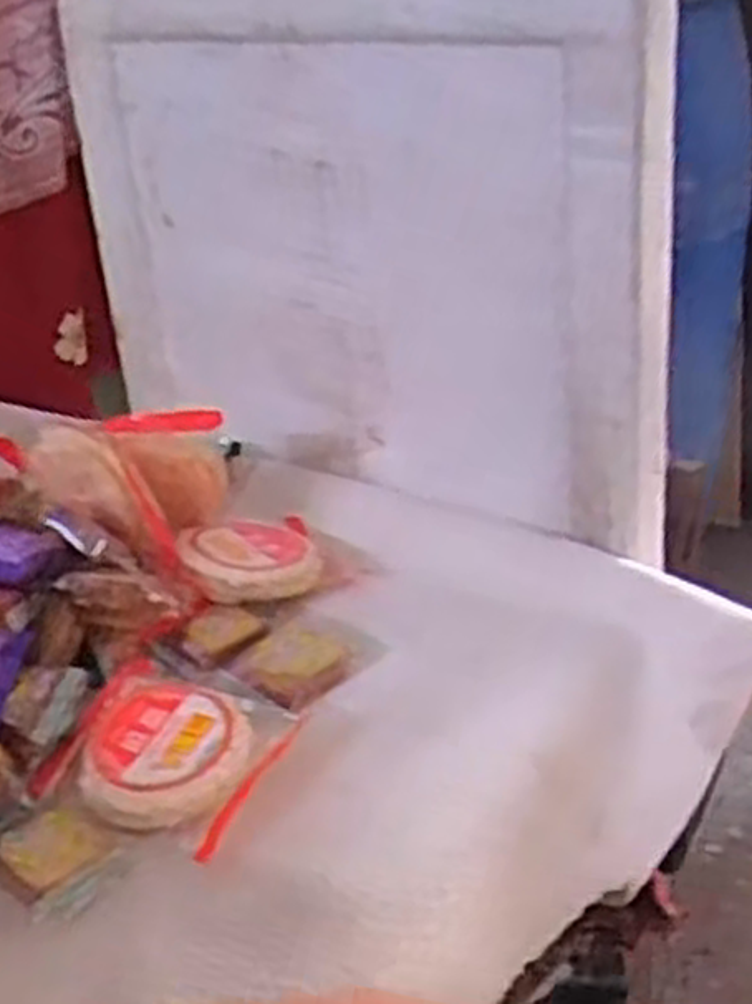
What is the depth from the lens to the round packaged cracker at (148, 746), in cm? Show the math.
Edges: (28, 794), (301, 717)
Physical size across the view ≈ 13.2 cm
Size in pixels = sqrt((301 - 28)^2 + (794 - 717)^2) = 284 px
Focal length ≈ 1290 px
Distance = focal length * physical size / size in pixels = 1290 * 13.2 / 284 = 60.0 cm
